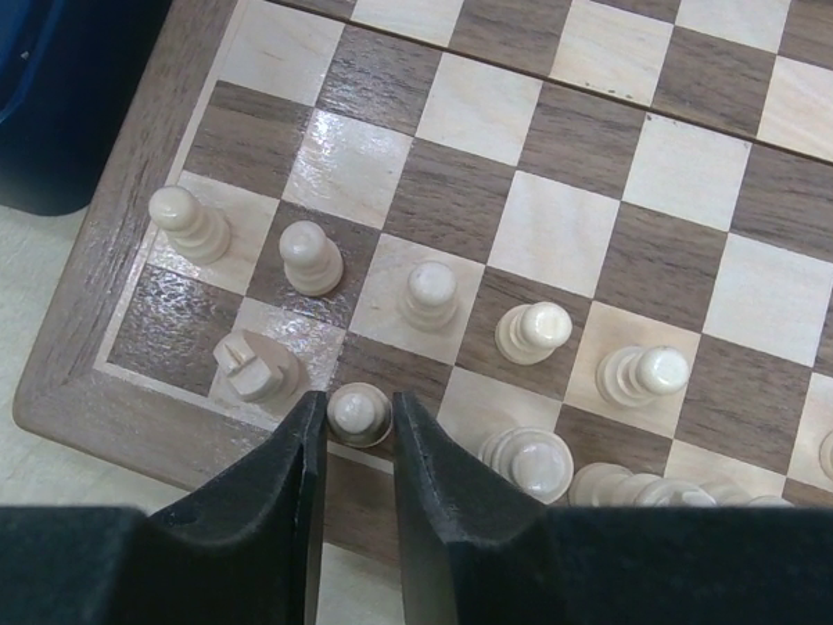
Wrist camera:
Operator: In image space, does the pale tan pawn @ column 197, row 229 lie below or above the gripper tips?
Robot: The pale tan pawn @ column 197, row 229 appears above the gripper tips in the 2D image.
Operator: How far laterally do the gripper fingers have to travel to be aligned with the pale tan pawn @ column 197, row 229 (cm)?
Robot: I'd say 4.1cm to the left.
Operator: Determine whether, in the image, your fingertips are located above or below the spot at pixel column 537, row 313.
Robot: The fingertips appear below the spot at pixel column 537, row 313 in the image.
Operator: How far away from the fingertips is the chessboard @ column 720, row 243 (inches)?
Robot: 4.3in, roughly.
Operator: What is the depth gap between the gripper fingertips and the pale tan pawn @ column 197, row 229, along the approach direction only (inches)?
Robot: About 1.4in, forward only.
